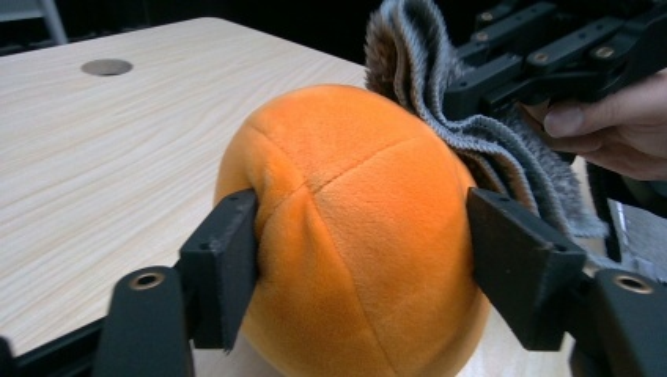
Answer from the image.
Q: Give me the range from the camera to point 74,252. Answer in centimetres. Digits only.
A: 19.9
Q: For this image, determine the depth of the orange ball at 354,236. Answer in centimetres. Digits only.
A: 8.0
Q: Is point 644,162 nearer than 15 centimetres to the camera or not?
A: no
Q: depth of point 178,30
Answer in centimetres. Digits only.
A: 50.4
